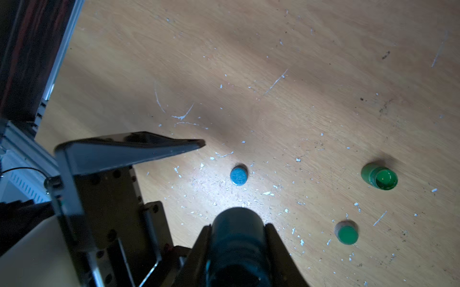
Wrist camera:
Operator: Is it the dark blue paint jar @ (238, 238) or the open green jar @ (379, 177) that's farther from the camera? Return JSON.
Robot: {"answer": "open green jar"}
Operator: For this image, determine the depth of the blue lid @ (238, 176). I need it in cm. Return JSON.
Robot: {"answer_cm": 30.0}
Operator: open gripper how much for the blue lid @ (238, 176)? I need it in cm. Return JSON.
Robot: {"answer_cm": 3.3}
